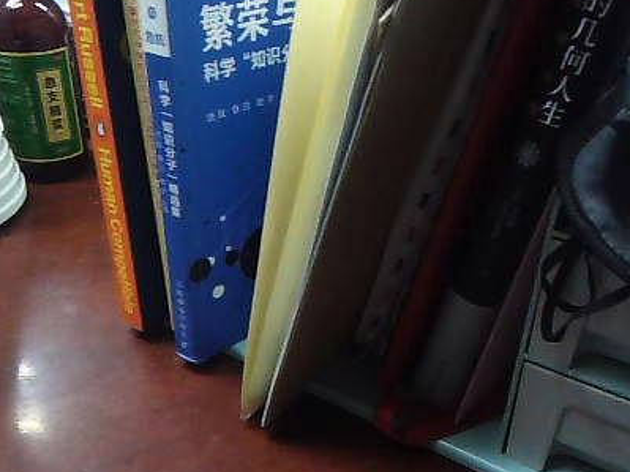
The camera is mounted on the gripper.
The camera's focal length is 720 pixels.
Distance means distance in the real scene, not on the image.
Straight-line distance, the spot at (597, 264) to the spot at (469, 397)? Roughly is fine. Answer in a sentence.
=> The vector from the spot at (597, 264) to the spot at (469, 397) has a length of 0.11 m.
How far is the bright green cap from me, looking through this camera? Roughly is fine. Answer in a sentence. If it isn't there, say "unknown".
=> unknown
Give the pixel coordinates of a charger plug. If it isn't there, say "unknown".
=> unknown
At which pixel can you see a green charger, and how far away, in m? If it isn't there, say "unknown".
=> unknown
